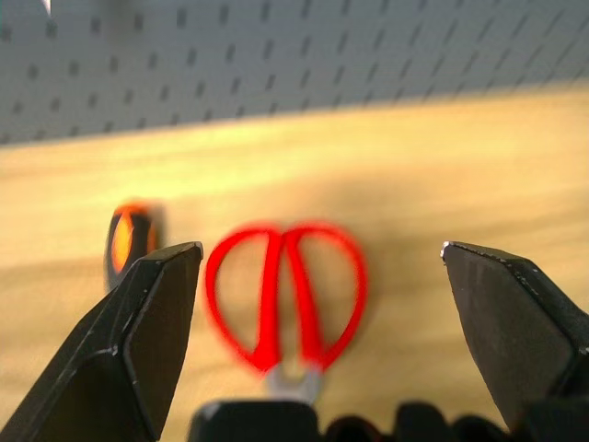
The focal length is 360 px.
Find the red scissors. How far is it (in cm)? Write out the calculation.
Location: (319, 354)
Edges: (211, 313), (362, 313)
Size in the image = 362 - 211 = 151 px
Actual size ~ 8.2 cm
Depth = focal length * actual size / size in the image = 360 * 8.2 / 151 = 19.5 cm
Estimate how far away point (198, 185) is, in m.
0.244
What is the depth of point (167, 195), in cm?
24.0
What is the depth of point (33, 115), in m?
0.246
